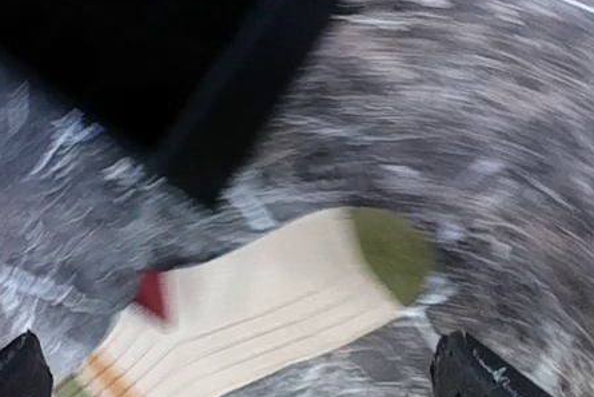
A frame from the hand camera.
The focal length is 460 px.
- Is the gripper to the left of the sock at (207,328) in the image?
- No.
- Is the gripper going to be short of the sock at (207,328) even after moving 50 millimetres in the direction it points?
- Yes.
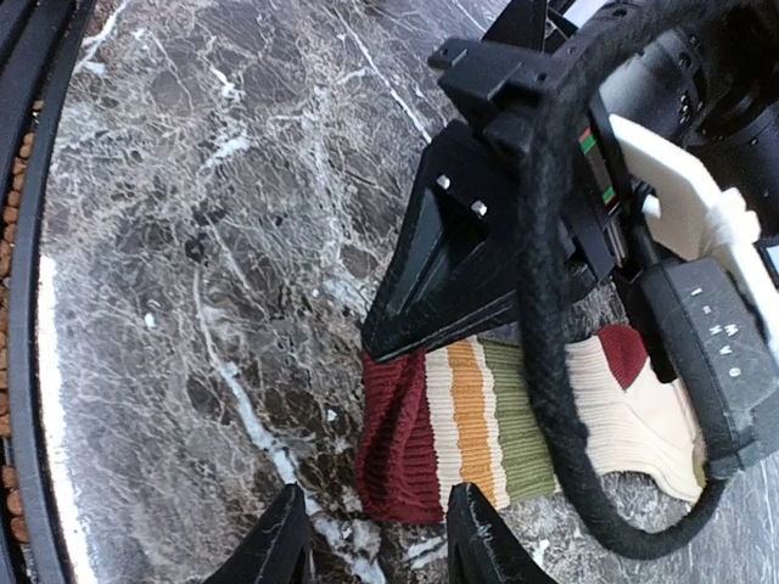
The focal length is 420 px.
- Is the gripper to the left of the sock at (450,420) in the image?
- Yes.
- Is the gripper going to be short of the sock at (450,420) even after moving 41 millimetres in the direction it points?
- Yes.
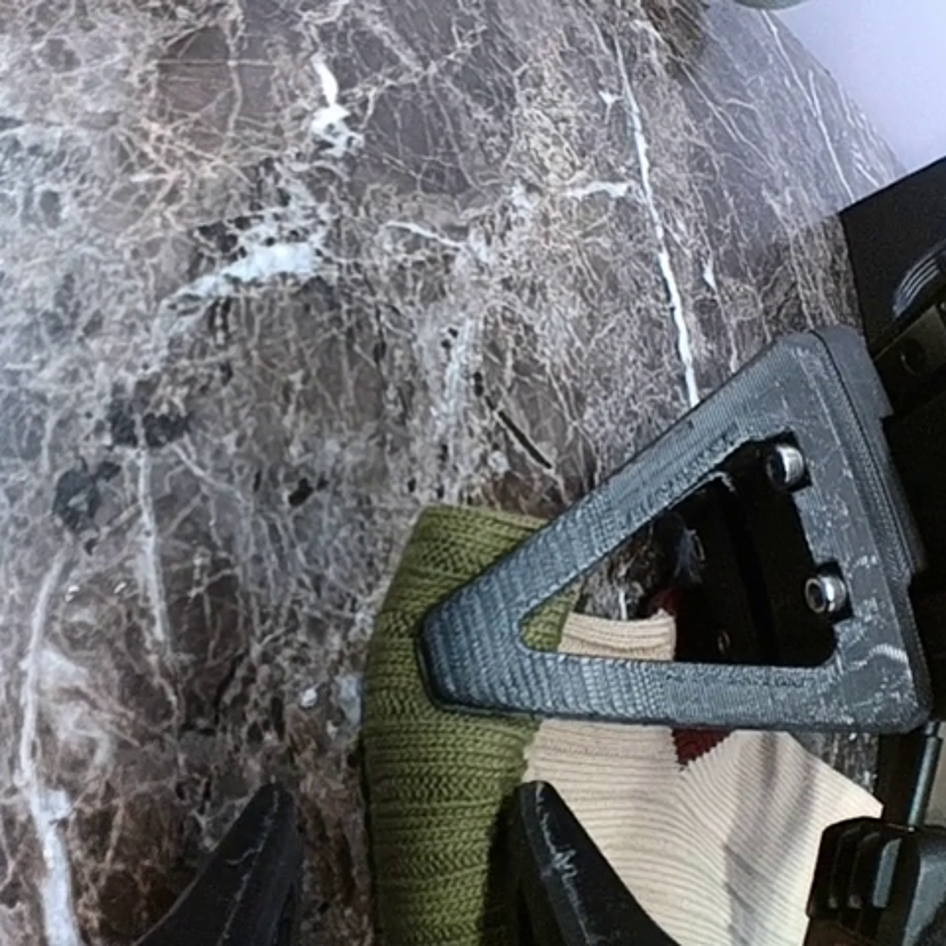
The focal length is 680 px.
- Is the gripper to the left of the tan sock in the image?
- Yes.
- Is the gripper going to be short of the tan sock even after moving 54 millimetres in the direction it points?
- No.
